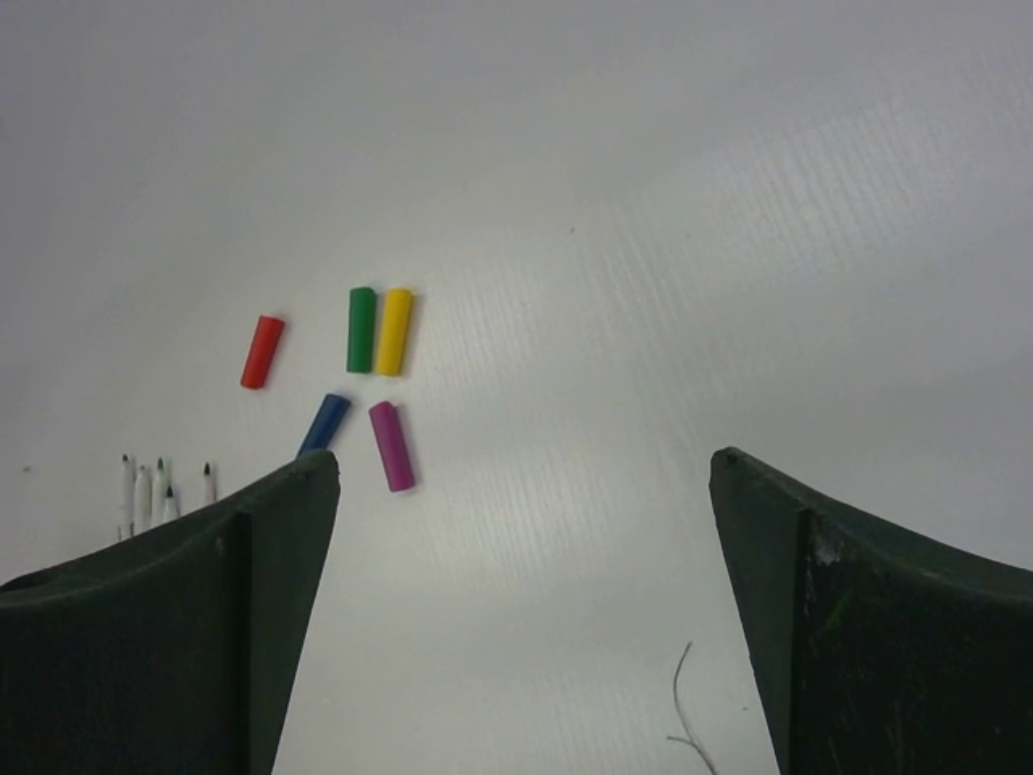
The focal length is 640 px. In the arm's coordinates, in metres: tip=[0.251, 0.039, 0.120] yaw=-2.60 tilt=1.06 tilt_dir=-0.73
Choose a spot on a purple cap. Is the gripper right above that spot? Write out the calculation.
Purple cap: at (384, 418)
Where the gripper would land: (658, 459)
Error right in the image ≈ -0.128 m
Error up in the image ≈ 0.019 m
Image right, in the arm's axes = (cos(yaw), sin(yaw)) = (cos(-2.60), sin(-2.60)) = (-0.857, -0.516)
Image up, in the arm's axes = (-sin(yaw), cos(yaw)) = (0.516, -0.857)
Move = error right × image right + error up × image up = -0.128 × (-0.857, -0.516) + 0.019 × (0.516, -0.857) = (0.119, 0.050) m
Goal = tip + move = (0.251, 0.039) + (0.119, 0.050) = (0.370, 0.089) m
Length of the move = √(0.119² + 0.050²) = 0.129 m
Lined up (within 0.02 m)? 0.129 ≥ 0.02, so no
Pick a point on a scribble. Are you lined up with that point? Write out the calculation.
Scribble: at (690, 738)
Where the gripper would land: (658, 459)
Error right in the image ≈ 0.009 m
Error up in the image ≈ -0.105 m
Image right, in the arm's axes = (cos(yaw), sin(yaw)) = (cos(-2.60), sin(-2.60)) = (-0.857, -0.516)
Image up, in the arm's axes = (-sin(yaw), cos(yaw)) = (0.516, -0.857)
Move = error right × image right + error up × image up = 0.009 × (-0.857, -0.516) + (-0.105) × (0.516, -0.857) = (-0.062, 0.085) m
Goal = tip + move = (0.251, 0.039) + (-0.062, 0.085) = (0.189, 0.124) m
Length of the move = √((-0.062)² + 0.085²) = 0.105 m
Lined up (within 0.02 m)? 0.105 ≥ 0.02, so no
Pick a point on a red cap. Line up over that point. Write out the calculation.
Red cap: at (270, 326)
Where the gripper would land: (658, 459)
Error right in the image ≈ -0.204 m
Error up in the image ≈ 0.070 m
Image right, in the arm's axes = (cos(yaw), sin(yaw)) = (cos(-2.60), sin(-2.60)) = (-0.857, -0.516)
Image up, in the arm's axes = (-sin(yaw), cos(yaw)) = (0.516, -0.857)
Move = error right × image right + error up × image up = -0.204 × (-0.857, -0.516) + 0.070 × (0.516, -0.857) = (0.211, 0.045) m
Goal = tip + move = (0.251, 0.039) + (0.211, 0.045) = (0.462, 0.084) m
Length of the move = √(0.211² + 0.045²) = 0.216 m
Lined up to begin with (within 0.02 m)? 0.216 ≥ 0.02, so no
